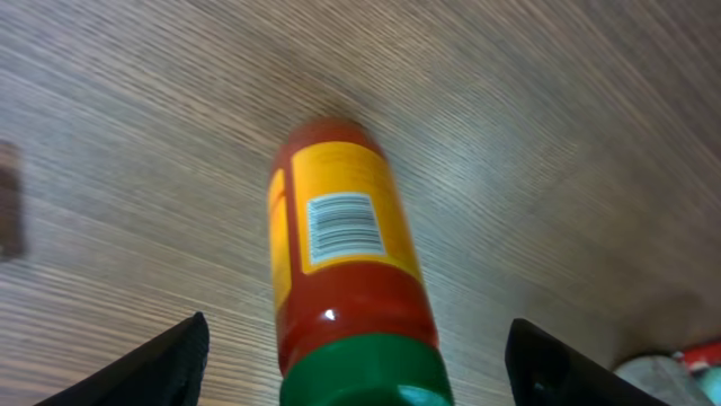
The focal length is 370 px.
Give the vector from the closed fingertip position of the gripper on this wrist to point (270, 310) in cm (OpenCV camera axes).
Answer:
(-6.2, 4.4, 16.9)

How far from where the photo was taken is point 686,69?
21.1 cm

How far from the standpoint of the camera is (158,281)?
238 mm

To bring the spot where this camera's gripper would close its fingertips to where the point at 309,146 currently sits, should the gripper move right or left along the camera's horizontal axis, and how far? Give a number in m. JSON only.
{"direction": "left", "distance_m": 0.022}

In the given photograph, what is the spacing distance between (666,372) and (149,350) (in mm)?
431

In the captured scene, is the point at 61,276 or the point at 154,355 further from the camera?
the point at 61,276

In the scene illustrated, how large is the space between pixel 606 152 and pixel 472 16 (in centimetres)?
13.1

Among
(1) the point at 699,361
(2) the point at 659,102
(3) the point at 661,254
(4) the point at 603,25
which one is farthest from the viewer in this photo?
(1) the point at 699,361

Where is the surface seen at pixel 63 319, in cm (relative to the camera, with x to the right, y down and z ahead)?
(-19.8, 7.9, 24.3)

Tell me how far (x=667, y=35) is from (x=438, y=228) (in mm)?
166

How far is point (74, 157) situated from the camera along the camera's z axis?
0.19 meters

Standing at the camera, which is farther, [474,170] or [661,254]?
[661,254]

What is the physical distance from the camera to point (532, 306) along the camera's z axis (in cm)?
30.0

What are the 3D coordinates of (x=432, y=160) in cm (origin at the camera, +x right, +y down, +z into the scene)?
(4.5, -2.5, 22.0)

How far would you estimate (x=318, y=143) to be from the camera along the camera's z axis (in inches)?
6.57

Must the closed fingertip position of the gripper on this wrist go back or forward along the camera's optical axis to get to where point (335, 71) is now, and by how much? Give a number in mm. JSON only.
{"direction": "forward", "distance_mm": 92}

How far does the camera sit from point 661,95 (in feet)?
0.71

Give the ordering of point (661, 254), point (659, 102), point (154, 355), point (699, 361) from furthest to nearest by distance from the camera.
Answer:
point (699, 361) > point (661, 254) > point (659, 102) > point (154, 355)

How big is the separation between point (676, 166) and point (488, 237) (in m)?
0.14

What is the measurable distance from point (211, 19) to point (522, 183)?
0.659ft

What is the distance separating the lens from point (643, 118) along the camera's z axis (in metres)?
0.22

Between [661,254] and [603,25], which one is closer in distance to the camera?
[603,25]

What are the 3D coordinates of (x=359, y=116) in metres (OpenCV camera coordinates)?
(0.002, -0.047, 0.200)

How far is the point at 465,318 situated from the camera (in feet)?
0.97

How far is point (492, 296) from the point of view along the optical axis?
0.29 meters

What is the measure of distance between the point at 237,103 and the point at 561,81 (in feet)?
0.59

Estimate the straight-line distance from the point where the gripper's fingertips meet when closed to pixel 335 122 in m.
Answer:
0.13
